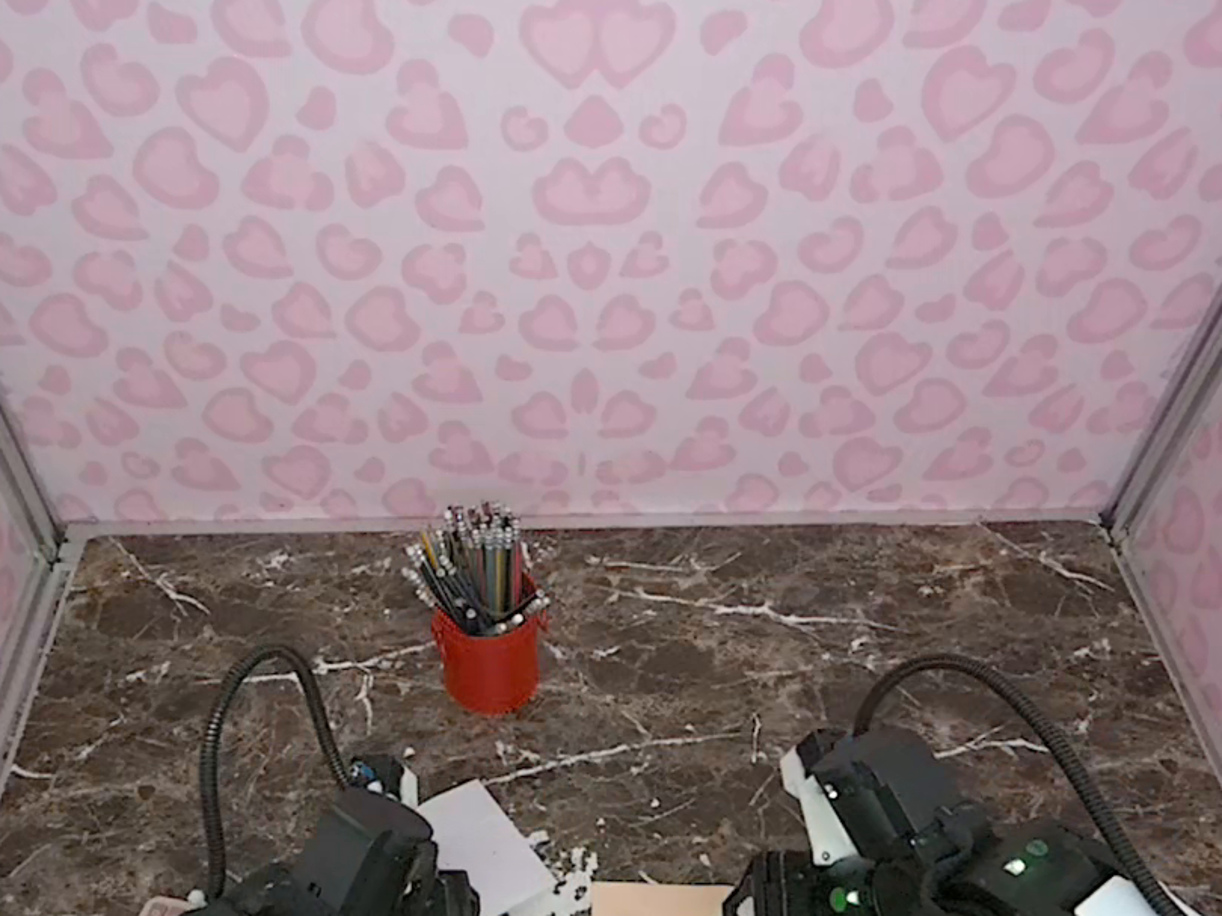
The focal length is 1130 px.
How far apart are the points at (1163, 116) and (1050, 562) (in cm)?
44.4
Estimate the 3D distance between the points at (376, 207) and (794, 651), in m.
0.575
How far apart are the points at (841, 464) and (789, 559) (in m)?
0.123
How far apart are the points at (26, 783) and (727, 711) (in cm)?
65.4
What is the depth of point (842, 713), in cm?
107.0
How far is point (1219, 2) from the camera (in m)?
0.867
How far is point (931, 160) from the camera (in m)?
0.968
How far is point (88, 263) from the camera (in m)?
1.031
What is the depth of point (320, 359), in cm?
111.0
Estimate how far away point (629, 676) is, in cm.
110.7
